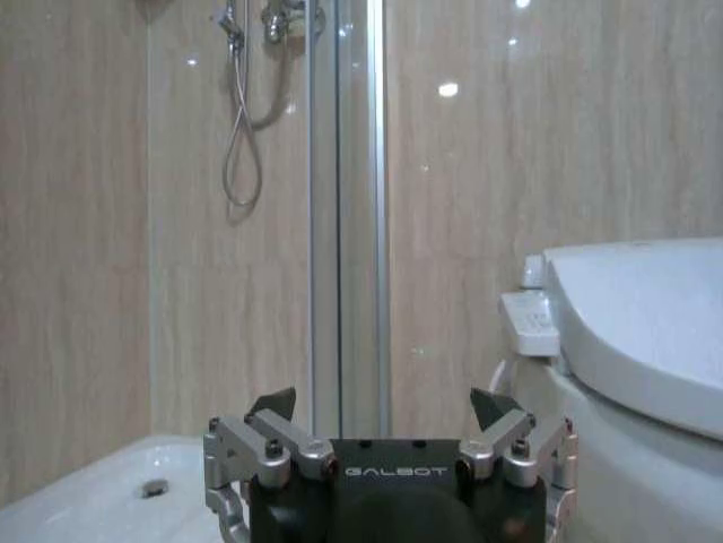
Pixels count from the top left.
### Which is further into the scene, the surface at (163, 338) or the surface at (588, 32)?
The surface at (163, 338)

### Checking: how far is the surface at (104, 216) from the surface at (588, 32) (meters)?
1.455 m

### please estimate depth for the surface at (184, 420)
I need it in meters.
1.322 m

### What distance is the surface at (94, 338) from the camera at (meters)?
1.105 m

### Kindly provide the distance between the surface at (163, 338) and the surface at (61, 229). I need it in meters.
0.437 m

